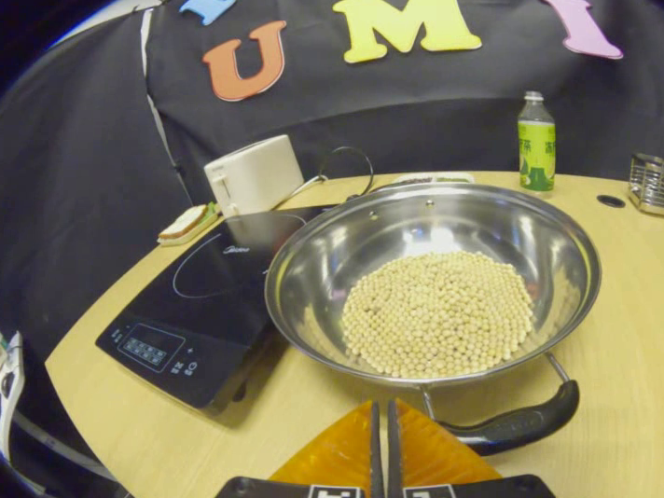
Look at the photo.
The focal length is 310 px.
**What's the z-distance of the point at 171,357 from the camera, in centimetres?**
about 23 centimetres

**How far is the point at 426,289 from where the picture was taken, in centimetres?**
about 27 centimetres

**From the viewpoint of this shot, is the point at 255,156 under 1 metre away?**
yes

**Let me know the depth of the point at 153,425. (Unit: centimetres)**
about 21 centimetres

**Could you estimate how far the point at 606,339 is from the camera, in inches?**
about 6 inches

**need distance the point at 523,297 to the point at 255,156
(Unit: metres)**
about 0.57 metres

